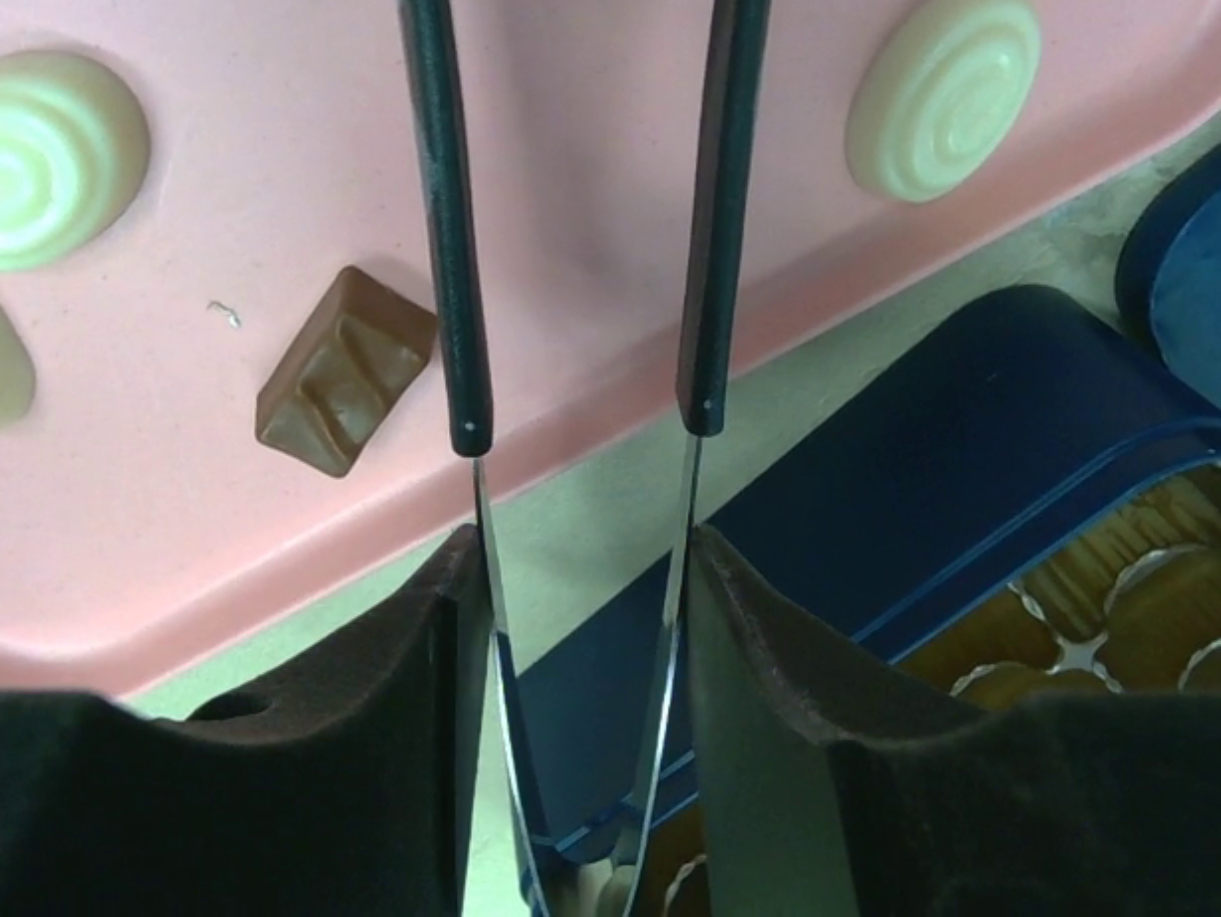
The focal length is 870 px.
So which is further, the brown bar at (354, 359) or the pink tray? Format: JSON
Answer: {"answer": "pink tray"}
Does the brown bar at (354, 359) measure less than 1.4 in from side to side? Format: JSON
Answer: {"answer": true}
